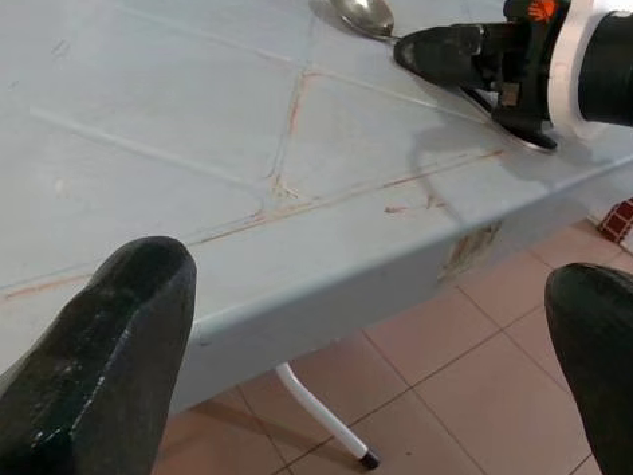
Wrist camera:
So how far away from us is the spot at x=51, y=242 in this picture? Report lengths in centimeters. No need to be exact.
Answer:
16 centimeters
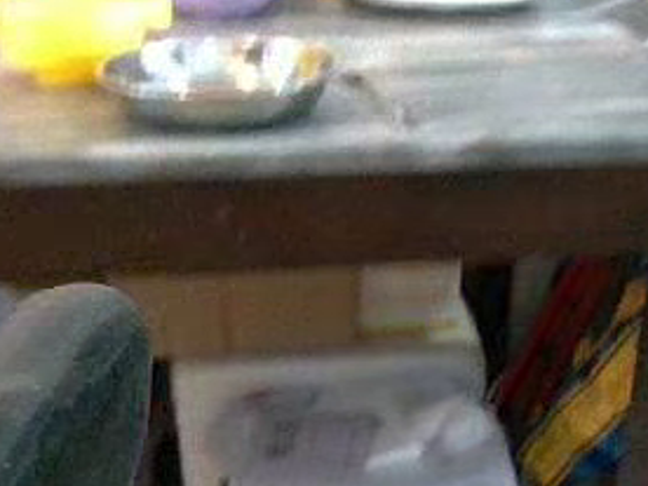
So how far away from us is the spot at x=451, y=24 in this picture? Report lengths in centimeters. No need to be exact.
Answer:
91 centimeters
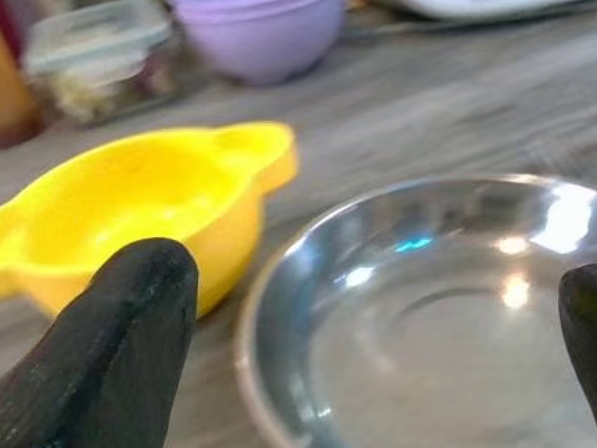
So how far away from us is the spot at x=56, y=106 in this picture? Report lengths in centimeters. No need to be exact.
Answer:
46 centimeters
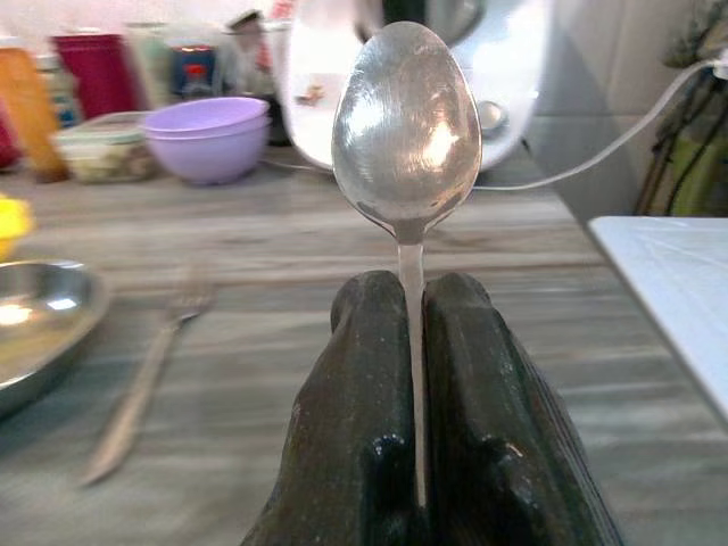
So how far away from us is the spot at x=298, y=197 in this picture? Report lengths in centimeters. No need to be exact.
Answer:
49 centimeters
